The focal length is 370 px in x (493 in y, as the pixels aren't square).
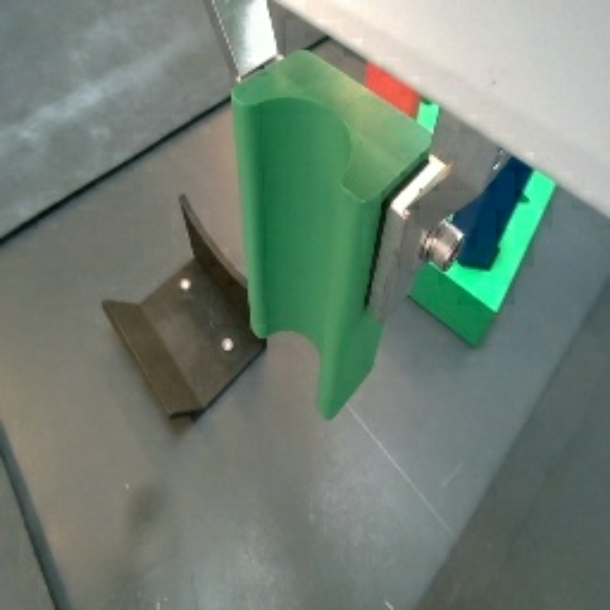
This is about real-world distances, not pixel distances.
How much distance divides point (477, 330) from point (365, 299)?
262 millimetres

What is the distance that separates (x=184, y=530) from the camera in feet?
0.991

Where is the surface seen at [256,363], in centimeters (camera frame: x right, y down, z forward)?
(-4.1, 4.1, 36.8)

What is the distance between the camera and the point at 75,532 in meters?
0.300

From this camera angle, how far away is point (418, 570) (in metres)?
0.289

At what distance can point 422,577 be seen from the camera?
0.287 m

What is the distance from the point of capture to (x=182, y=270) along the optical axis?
16.08 inches

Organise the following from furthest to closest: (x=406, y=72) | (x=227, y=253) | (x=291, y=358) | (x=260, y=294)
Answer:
(x=227, y=253)
(x=291, y=358)
(x=260, y=294)
(x=406, y=72)

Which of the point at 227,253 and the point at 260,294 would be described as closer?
the point at 260,294

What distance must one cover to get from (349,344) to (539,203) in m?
0.351

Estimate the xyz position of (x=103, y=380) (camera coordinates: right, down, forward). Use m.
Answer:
(-0.188, 0.053, 0.360)

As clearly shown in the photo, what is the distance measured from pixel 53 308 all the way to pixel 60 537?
18.3 cm

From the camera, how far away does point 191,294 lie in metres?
0.395

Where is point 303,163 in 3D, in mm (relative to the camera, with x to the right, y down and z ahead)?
(2, -43, 148)

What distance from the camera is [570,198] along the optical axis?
47.0 centimetres

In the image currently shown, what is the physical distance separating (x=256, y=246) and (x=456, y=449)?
0.840 ft

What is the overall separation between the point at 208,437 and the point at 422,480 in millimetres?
190

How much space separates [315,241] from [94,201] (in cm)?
40.8

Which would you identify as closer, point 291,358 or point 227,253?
point 291,358

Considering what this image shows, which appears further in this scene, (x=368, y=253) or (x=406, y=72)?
(x=368, y=253)

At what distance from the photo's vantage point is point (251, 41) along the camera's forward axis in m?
0.132

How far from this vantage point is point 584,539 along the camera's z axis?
242 mm

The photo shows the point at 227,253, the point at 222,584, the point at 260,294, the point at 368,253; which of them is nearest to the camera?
the point at 368,253
